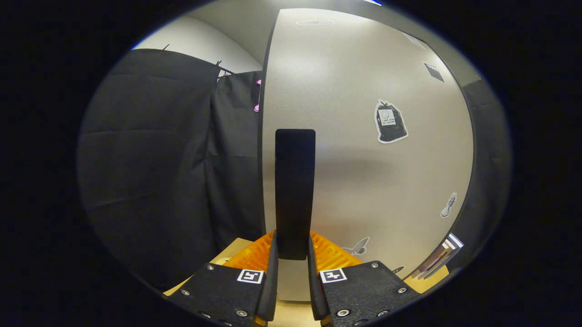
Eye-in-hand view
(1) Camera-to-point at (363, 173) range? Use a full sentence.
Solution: From where the picture was taken, the point at (363, 173) is about 13.9 centimeters away.
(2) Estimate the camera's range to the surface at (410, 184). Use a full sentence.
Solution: The estimated depth of the surface at (410, 184) from the camera is 13.2 centimeters.
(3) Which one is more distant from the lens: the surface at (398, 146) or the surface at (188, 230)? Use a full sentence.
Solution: Checking the surface at (398, 146) against the surface at (188, 230), the farther from the camera turns out to be the surface at (188, 230).
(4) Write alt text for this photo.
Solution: Gripper holding out its fingers towards a pale panel with stickers, beside black fabric.
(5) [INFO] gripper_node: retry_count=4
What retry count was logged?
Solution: The logged retry count was 4.
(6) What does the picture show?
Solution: A fisheye view shows a two-fingered gripper with a black upright bar between its fingers, in front of a pale panel with stickers on it and dark cloth to the left.
